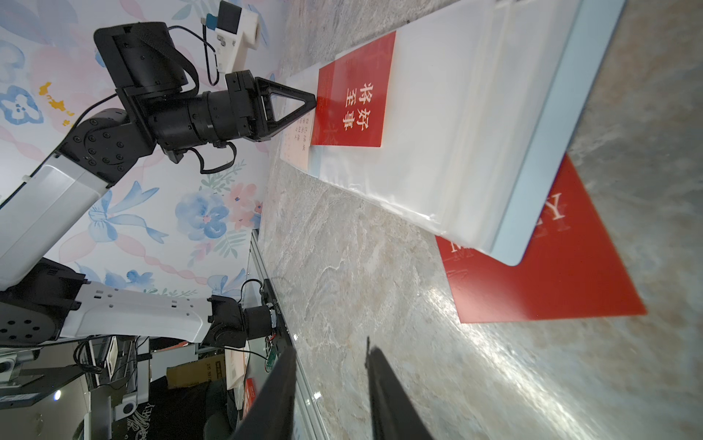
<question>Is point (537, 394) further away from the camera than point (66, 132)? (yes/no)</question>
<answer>no</answer>
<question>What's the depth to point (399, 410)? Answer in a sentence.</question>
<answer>It's about 0.064 metres away.</answer>
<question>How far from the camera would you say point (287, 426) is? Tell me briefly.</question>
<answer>0.081 metres, roughly.</answer>
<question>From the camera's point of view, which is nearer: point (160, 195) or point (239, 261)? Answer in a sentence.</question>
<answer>Point (160, 195) is closer.</answer>
